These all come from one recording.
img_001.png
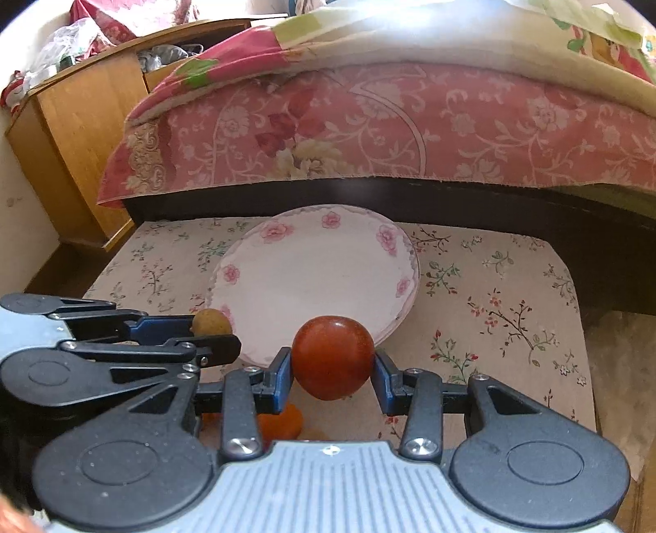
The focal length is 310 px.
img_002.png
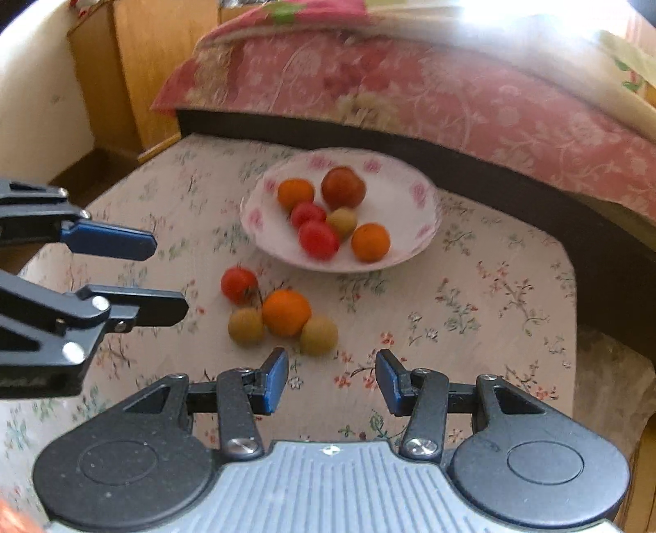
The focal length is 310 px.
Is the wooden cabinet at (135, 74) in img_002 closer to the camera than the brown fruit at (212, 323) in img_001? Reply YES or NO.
NO
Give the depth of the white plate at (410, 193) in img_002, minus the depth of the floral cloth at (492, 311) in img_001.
0.064 m
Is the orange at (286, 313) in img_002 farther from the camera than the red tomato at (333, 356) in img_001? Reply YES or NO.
YES
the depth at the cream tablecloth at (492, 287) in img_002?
~0.239 m
